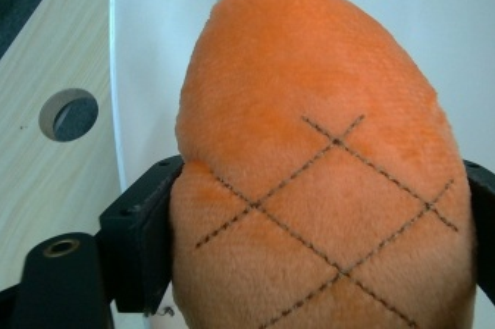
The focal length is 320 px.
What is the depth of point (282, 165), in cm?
6.5
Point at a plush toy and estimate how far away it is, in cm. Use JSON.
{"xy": [312, 87], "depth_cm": 6.8}
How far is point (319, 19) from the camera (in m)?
0.07
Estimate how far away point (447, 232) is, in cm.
6.7
